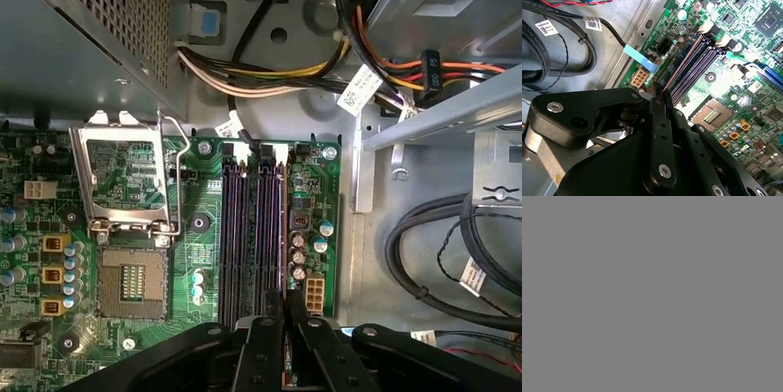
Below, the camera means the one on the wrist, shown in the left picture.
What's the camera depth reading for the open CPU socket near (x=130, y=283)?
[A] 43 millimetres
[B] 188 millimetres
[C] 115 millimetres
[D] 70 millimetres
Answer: [B]
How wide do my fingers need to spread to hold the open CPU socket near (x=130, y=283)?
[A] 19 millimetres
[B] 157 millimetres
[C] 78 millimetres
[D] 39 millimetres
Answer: [D]
